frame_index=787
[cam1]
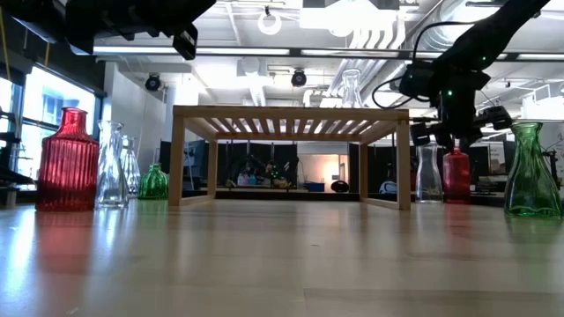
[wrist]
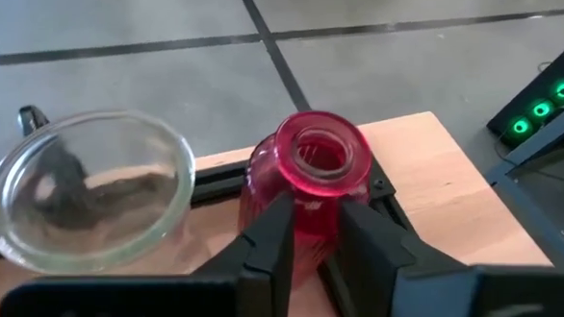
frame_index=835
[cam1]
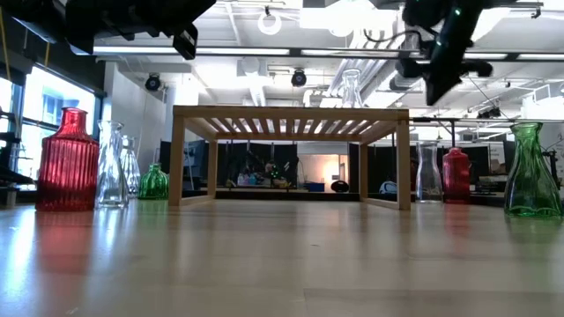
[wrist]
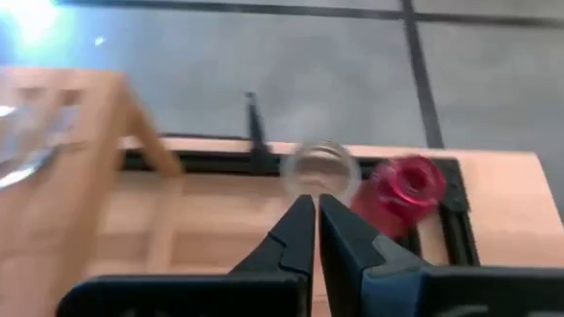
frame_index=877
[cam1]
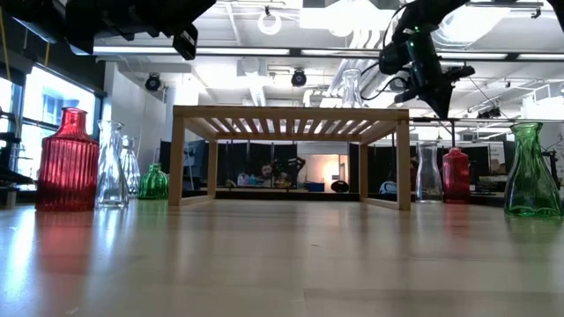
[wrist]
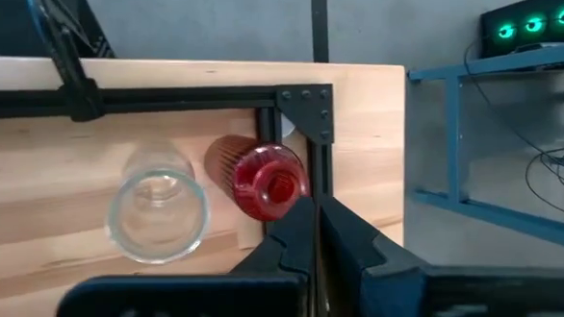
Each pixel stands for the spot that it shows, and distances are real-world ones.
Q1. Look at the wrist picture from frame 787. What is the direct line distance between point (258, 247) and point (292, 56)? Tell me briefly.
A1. Best guess: 1688 millimetres.

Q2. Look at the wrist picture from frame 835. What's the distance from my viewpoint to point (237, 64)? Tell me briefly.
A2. Maybe 1510 millimetres.

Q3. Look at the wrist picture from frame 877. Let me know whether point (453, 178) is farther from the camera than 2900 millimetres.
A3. nope

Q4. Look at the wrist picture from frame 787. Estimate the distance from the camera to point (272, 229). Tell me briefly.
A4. 77 millimetres or so.

